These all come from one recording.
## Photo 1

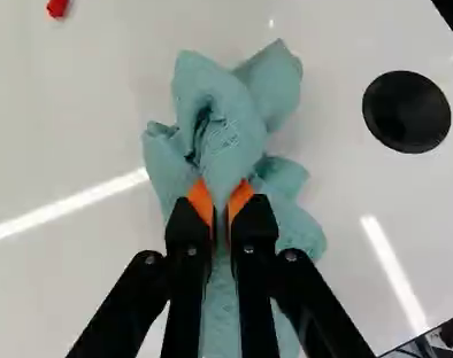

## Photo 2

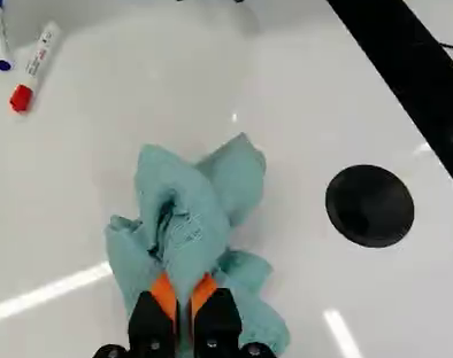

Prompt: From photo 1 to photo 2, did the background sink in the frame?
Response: yes

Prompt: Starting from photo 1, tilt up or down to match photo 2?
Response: up

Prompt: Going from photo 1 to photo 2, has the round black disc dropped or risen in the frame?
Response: dropped

